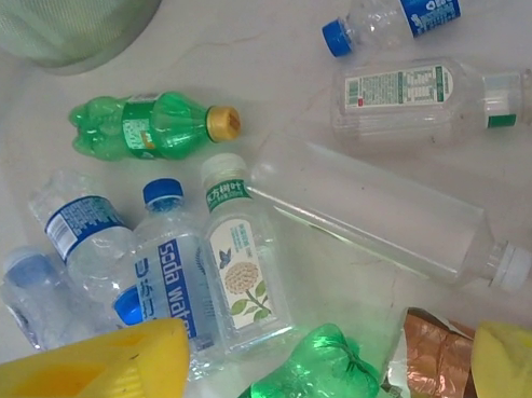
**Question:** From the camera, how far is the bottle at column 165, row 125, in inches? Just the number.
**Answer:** 14.1

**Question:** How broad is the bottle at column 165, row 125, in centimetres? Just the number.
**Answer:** 5.4

